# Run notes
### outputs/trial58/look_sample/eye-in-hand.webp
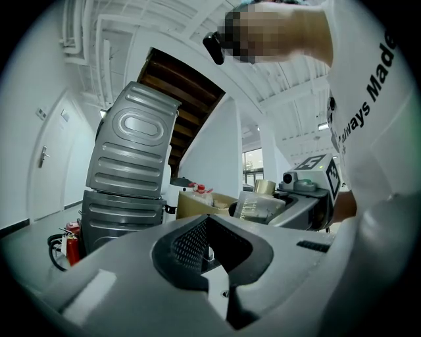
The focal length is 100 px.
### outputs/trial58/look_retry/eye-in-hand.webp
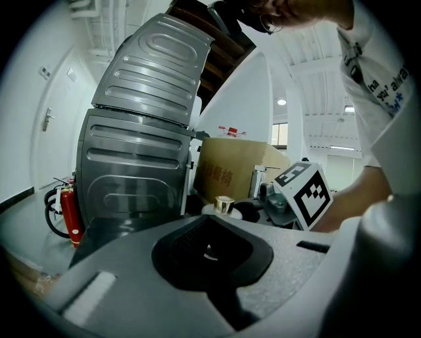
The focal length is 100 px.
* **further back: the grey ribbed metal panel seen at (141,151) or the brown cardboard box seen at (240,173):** the brown cardboard box
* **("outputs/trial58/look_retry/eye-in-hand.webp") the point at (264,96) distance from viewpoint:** 947 millimeters
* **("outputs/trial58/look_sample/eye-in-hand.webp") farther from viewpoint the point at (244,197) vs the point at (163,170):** the point at (163,170)
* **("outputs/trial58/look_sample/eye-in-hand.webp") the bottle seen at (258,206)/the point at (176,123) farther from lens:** the point at (176,123)
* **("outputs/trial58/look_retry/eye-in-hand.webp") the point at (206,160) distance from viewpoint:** 764 millimeters
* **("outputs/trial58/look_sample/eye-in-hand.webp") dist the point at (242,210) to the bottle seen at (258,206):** 20 millimeters
